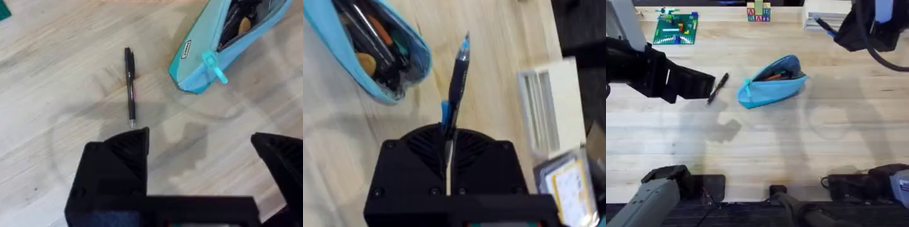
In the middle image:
real distance pixel (437, 118) to pixel (397, 129): 7.5 cm
farther from viewpoint pixel (602, 148) vs pixel (397, 129): pixel (602, 148)
depth to pixel (324, 171): 35.6 cm
